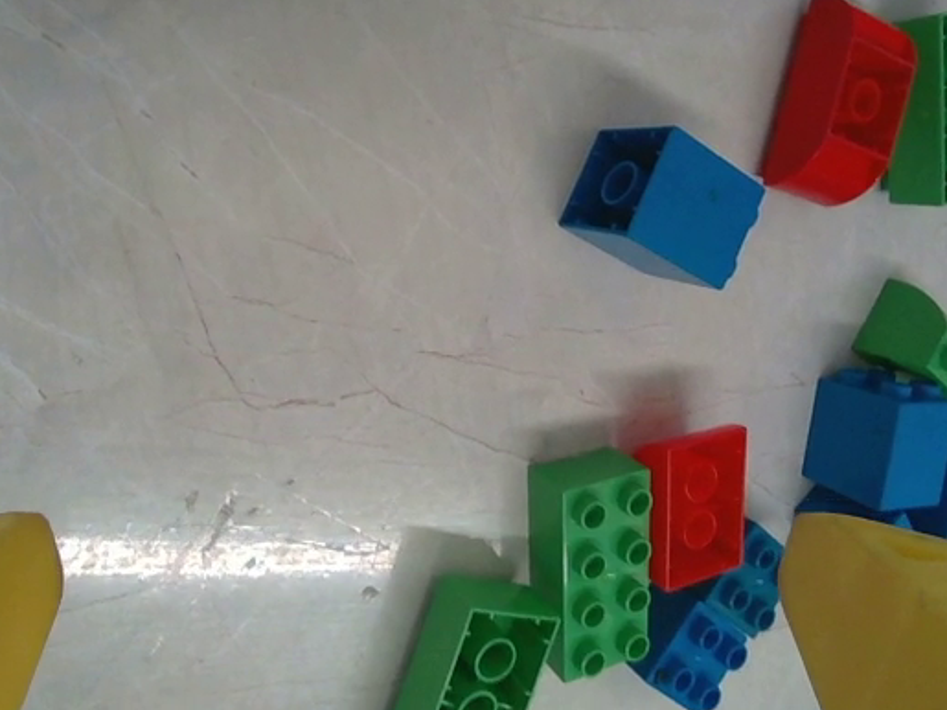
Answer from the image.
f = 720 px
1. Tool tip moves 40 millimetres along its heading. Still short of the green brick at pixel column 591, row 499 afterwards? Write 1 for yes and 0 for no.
1
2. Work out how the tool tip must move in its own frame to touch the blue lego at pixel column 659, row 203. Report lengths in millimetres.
Approximately 63 millimetres right, 8 millimetres up and 110 millimetres forward.
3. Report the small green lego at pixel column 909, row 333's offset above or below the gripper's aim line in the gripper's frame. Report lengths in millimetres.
In gripper coordinates, the vertical correction needed to align with the small green lego at pixel column 909, row 333 is 58 millimetres down.
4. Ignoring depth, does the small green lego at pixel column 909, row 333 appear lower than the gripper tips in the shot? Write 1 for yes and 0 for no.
0.
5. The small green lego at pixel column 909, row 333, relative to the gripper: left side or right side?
Looks like right.
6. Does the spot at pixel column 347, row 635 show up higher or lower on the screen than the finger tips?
The spot at pixel column 347, row 635 is lower in the image.
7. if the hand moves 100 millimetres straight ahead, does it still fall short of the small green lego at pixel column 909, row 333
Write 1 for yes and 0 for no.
1
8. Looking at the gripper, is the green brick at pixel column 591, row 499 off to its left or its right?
Hmm, right.
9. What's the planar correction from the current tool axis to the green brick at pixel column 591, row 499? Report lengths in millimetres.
In the end effector's frame, pointing the fingers straight at the green brick at pixel column 591, row 499 calls for a shift of 50 millimetres right and 75 millimetres down.
